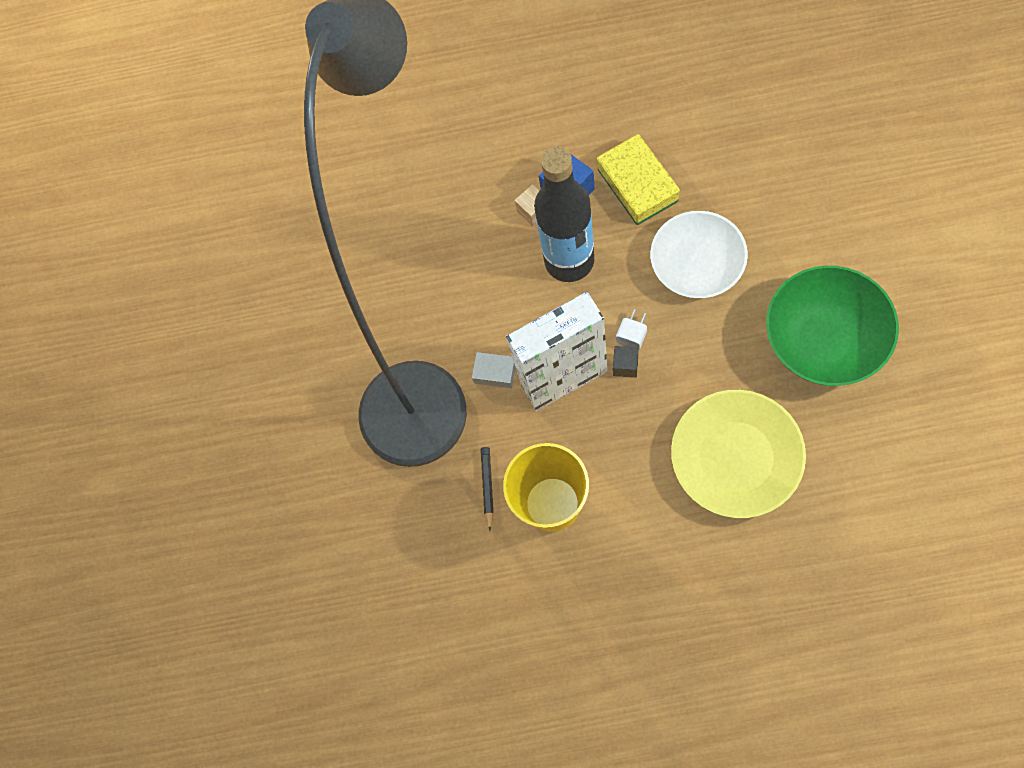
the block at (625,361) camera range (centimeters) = 118
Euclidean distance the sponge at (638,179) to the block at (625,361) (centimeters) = 23
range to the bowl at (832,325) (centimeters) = 119
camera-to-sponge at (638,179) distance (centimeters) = 125
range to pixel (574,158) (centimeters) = 125
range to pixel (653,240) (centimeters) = 123
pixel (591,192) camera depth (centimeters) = 128
